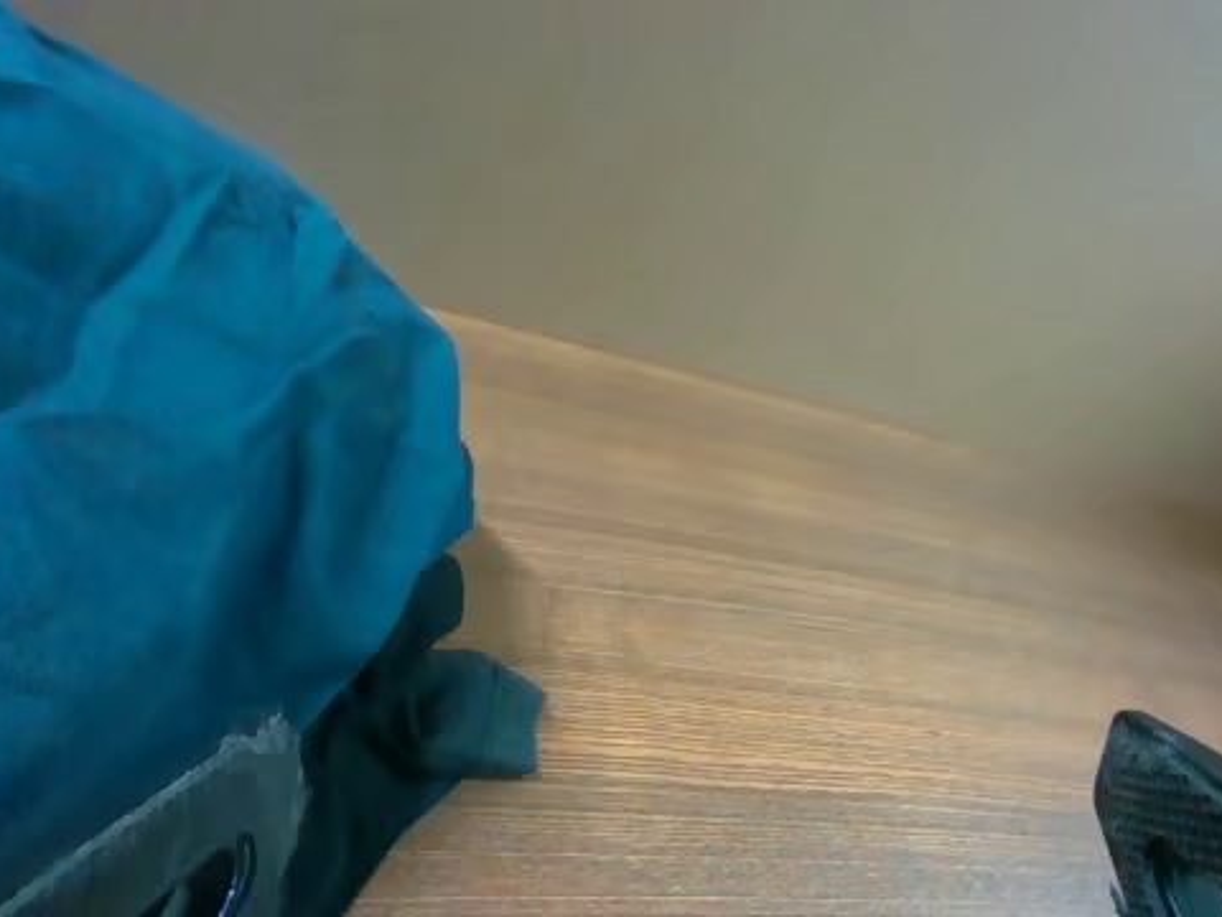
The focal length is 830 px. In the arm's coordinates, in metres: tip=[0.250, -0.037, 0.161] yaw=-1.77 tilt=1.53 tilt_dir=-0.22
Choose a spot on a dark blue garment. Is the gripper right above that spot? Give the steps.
Dark blue garment: pixel (182, 482)
Where the gripper would land: below the picture
Offset right in the picture ≈ -0.098 m
Offset up in the picture ≈ 0.081 m
Picture right, in the arm's axes = (cos(yaw), sin(yaw)) = (cos(-1.77), sin(-1.77)) = (-0.198, -0.980)
Picture up, in the arm's axes = (-sin(yaw), cos(yaw)) = (0.980, -0.198)
Move = offset right × picture right + offset up × picture up = -0.098 × (-0.198, -0.980) + 0.081 × (0.980, -0.198) = (0.099, 0.080) m
Target = tip + move = (0.250, -0.037) + (0.099, 0.080) = (0.349, 0.043) m
Distance to move = √(0.099² + 0.080²) = 0.127 m
Lined up (within 0.02 m)? 0.127 ≥ 0.02, so no
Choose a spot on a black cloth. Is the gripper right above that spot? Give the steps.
Black cloth: pixel (426, 727)
Where the gripper would land: below the picture
Offset right in the picture ≈ -0.038 m
Offset up in the picture ≈ 0.129 m
Picture right, in the arm's axes = (cos(yaw), sin(yaw)) = (cos(-1.77), sin(-1.77)) = (-0.198, -0.980)
Picture up, in the arm's axes = (-sin(yaw), cos(yaw)) = (0.980, -0.198)
Move = offset right × picture right + offset up × picture up = -0.038 × (-0.198, -0.980) + 0.129 × (0.980, -0.198) = (0.134, 0.012) m
Target = tip + move = (0.250, -0.037) + (0.134, 0.012) = (0.384, -0.025) m
Distance to move = √(0.134² + 0.012²) = 0.135 m
Lined up (within 0.02 m)? 0.135 ≥ 0.02, so no
